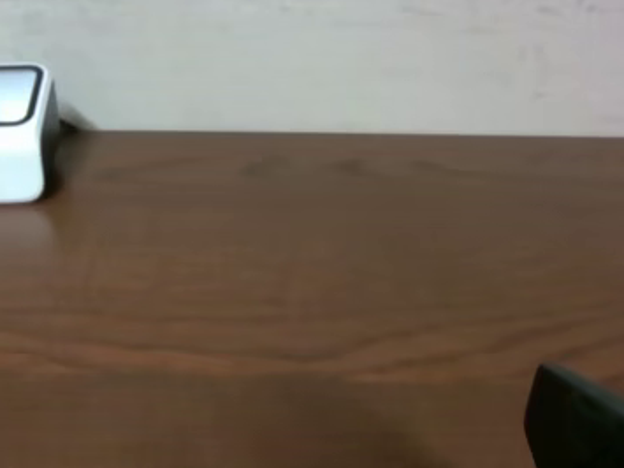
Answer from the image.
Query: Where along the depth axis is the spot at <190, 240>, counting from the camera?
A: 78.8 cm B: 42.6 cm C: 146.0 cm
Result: B
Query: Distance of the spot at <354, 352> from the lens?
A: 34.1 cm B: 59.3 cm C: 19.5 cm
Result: A
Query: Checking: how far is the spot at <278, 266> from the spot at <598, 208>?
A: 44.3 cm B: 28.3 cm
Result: B
